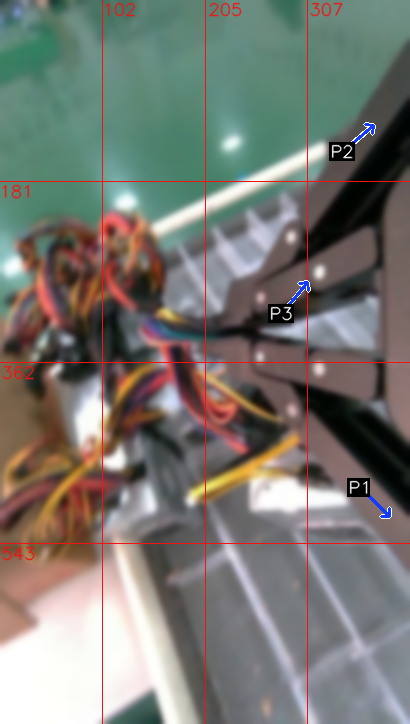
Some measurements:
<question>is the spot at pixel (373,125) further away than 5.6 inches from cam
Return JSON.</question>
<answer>{"estimate": false}</answer>
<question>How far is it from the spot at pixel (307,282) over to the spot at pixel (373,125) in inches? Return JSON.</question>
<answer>{"estimate_in": 1.4}</answer>
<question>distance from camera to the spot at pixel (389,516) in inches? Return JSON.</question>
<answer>{"estimate_in": 2.8}</answer>
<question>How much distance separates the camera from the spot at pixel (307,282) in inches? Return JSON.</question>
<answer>{"estimate_in": 3.7}</answer>
